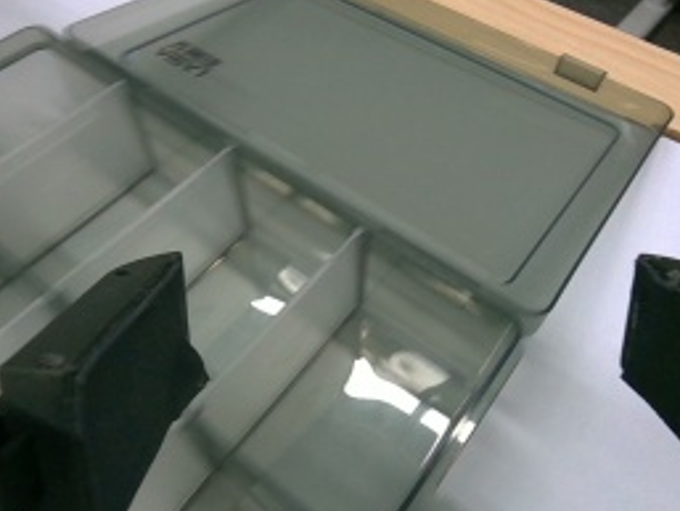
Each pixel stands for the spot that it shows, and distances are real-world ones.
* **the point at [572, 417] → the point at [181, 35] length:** 9 inches
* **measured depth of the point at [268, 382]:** 6 inches
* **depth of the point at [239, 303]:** 7 inches
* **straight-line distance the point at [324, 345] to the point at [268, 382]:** 1 inch
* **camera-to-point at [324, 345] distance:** 7 inches
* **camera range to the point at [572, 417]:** 7 inches
